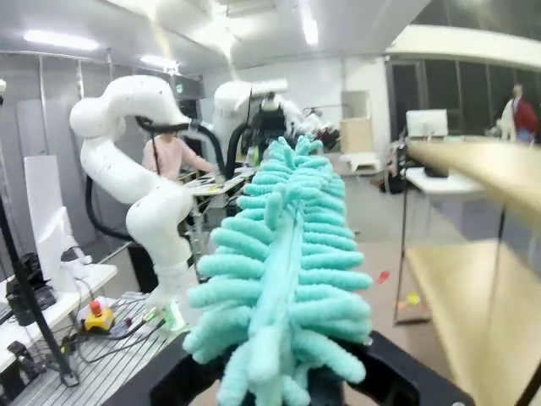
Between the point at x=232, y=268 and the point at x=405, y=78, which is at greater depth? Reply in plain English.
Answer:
The point at x=405, y=78 sits farther back.
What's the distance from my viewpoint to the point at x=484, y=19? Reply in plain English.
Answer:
It's 376 centimeters away.
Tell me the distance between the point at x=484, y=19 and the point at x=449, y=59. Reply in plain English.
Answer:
My estimate is 135 centimeters.
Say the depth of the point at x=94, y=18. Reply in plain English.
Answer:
It's 222 centimeters away.
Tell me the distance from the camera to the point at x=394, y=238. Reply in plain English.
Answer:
286 centimeters.
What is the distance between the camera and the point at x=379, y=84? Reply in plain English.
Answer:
522 centimeters or so.
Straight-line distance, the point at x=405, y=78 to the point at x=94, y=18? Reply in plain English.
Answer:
The distance is about 537 centimeters.
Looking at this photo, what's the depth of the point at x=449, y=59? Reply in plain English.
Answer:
The depth is 505 centimeters.
